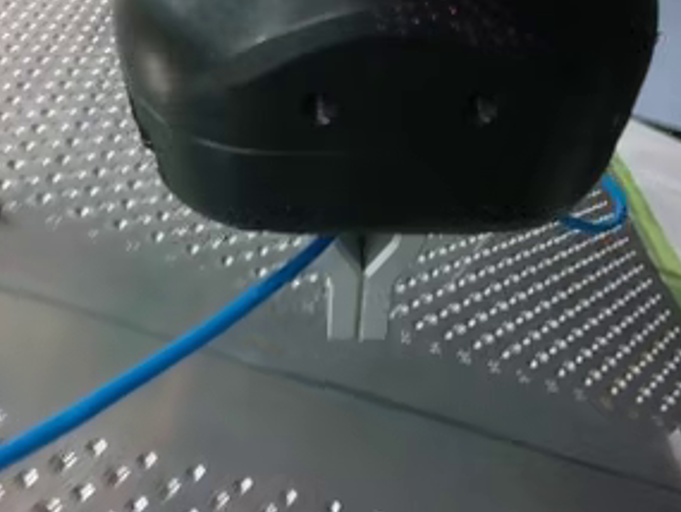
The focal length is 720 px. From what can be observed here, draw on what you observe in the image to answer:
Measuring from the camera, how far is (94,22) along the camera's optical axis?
0.543 metres

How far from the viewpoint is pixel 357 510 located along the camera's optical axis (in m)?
0.304

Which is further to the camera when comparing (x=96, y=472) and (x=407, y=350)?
(x=407, y=350)

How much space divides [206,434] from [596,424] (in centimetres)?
24.5

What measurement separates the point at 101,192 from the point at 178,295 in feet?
0.268

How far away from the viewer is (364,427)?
1.128ft

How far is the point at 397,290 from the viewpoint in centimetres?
45.1

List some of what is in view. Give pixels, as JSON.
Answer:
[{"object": "blue cable", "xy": [89, 403]}]

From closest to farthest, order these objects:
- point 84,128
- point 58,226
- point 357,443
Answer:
point 357,443 < point 58,226 < point 84,128

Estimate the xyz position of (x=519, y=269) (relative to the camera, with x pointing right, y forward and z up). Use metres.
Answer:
(0.131, 0.541, -0.010)

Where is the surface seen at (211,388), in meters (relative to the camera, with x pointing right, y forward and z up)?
(-0.058, 0.320, -0.059)

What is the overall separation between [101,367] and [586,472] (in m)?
0.259

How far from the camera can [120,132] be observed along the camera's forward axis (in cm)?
44.6

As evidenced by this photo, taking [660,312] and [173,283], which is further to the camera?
[660,312]

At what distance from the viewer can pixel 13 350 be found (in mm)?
289

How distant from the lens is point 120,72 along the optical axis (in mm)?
503

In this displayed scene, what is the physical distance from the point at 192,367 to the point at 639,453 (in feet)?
0.884

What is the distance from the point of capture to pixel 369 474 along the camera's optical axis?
32.2 centimetres
